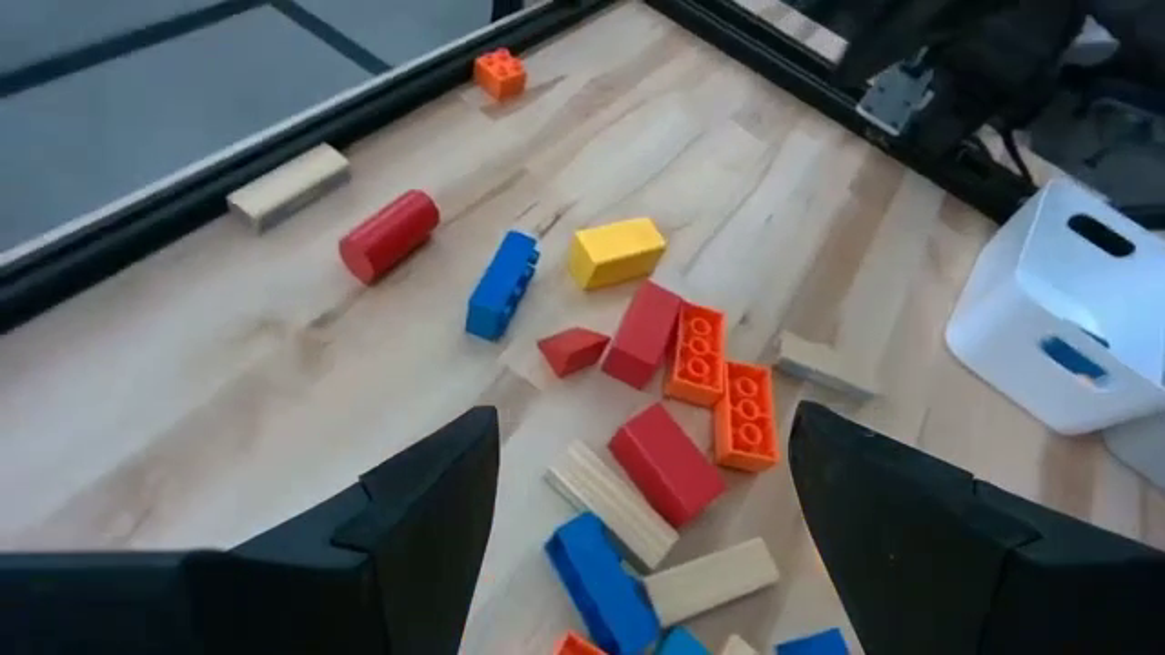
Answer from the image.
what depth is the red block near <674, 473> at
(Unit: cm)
It's about 31.5 cm away.
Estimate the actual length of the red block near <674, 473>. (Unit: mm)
Maybe 60 mm.
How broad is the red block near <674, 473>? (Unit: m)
About 0.039 m.
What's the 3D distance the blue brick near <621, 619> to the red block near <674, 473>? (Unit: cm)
Somewhere around 8.0 cm.
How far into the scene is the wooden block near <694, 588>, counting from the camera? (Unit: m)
It's roughly 0.299 m from the lens.
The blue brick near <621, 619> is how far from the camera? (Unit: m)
I'd say 0.266 m.
